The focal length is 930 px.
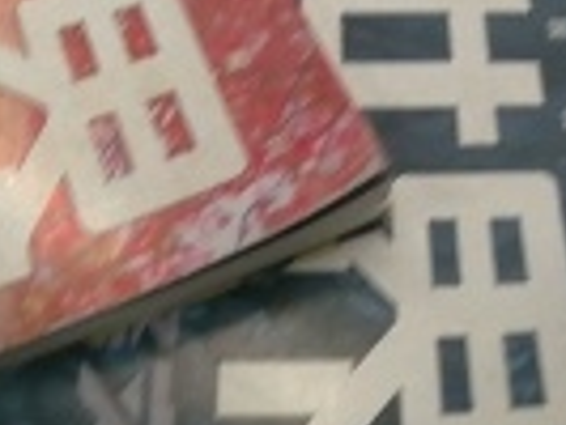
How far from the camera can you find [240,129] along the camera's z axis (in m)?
0.112

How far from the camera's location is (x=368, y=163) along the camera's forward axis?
108mm

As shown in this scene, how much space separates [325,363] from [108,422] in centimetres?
2.4

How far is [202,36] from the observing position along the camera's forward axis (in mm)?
118

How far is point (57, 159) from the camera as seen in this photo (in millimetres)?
111

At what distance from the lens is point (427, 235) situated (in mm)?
109

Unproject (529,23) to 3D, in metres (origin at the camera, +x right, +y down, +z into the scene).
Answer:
(0.033, -0.026, 0.123)

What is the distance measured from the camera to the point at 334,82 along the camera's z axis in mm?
114

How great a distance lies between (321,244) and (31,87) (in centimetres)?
4.1

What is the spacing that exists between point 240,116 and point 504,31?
3.8 cm

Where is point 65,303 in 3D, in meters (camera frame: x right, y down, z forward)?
(-0.024, 0.010, 0.103)

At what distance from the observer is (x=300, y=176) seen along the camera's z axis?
10.8cm

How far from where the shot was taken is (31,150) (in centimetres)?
11.2

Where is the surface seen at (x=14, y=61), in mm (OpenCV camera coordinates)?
(-34, -19, 118)

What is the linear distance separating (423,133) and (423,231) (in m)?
0.014

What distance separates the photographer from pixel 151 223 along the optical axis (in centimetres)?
10.7

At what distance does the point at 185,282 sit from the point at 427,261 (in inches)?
1.10
